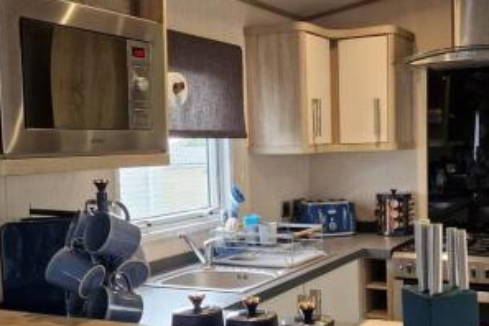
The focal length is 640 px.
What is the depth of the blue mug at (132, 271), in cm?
177.1
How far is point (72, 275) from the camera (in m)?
1.646
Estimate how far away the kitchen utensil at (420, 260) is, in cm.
126.4
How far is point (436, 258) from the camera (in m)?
1.260
